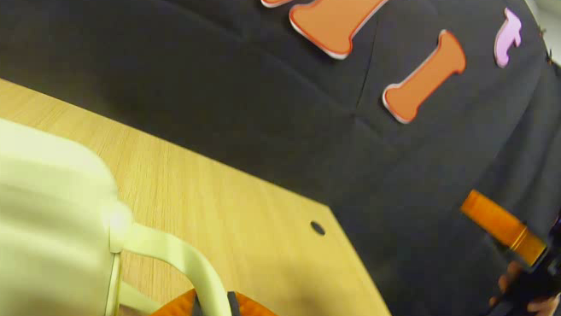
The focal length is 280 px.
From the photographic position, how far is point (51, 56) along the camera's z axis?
14.65 inches

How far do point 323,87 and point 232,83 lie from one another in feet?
0.662

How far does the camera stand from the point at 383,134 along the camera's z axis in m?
0.698

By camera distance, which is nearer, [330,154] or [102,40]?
[102,40]

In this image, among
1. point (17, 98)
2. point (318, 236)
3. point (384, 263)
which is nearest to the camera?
point (17, 98)

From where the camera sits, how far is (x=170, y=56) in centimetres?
47.2

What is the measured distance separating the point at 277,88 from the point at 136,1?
0.352 meters

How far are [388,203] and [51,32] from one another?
0.997 metres

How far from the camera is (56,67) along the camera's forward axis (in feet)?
1.289

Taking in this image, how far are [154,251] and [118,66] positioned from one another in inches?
19.13

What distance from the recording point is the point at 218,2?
42.0 centimetres

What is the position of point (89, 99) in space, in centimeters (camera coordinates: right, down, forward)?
(-39.5, -15.3, 46.4)

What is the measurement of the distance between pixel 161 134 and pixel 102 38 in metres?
0.281

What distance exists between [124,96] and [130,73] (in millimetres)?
59

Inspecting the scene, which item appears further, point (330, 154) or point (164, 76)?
point (330, 154)

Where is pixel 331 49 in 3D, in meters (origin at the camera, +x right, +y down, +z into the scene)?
(0.117, -0.256, 0.527)

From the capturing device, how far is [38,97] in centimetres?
39.4

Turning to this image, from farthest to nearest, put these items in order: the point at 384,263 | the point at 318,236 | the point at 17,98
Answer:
the point at 384,263
the point at 318,236
the point at 17,98

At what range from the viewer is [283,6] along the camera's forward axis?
1.482 ft

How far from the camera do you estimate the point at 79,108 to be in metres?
0.458

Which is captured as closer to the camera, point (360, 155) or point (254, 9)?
point (254, 9)

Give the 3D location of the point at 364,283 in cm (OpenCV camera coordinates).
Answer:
(23.3, 35.5, 61.5)

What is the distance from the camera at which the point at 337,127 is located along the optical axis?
674 mm
